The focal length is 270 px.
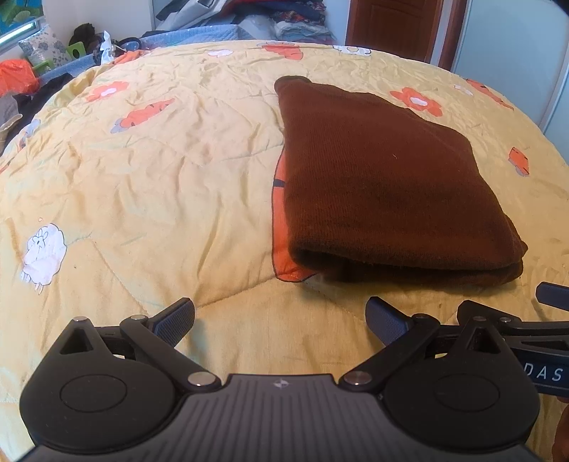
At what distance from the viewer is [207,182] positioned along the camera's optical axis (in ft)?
0.731

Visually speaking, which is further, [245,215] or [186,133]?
[186,133]

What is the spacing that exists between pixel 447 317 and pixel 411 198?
88 mm

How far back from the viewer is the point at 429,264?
0.149 metres

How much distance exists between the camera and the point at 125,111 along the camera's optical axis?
31.2cm

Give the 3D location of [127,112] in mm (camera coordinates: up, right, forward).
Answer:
(181, -221, 309)

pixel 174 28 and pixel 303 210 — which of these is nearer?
pixel 303 210

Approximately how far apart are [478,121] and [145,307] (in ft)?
1.844

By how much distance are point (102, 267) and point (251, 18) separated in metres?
1.990

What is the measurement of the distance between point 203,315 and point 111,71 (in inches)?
24.71

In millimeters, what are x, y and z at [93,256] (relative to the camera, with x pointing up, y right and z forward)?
(-15, -146, 171)

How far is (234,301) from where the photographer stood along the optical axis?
0.162 m

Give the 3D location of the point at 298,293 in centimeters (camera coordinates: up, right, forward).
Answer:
(-3.6, 1.2, 16.6)

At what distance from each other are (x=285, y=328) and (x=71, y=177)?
27.7 centimetres

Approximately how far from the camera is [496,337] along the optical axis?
0.064 metres

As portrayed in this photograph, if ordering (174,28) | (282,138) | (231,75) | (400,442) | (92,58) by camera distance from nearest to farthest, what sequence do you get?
(400,442) → (282,138) → (231,75) → (92,58) → (174,28)

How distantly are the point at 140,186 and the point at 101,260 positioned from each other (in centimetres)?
8.0

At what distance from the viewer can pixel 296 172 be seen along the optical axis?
0.184 metres

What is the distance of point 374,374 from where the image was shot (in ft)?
0.200

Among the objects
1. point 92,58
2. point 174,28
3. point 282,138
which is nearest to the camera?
point 282,138

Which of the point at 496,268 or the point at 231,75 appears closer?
the point at 496,268

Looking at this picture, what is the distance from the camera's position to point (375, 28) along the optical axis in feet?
5.684

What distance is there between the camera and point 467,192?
0.547ft
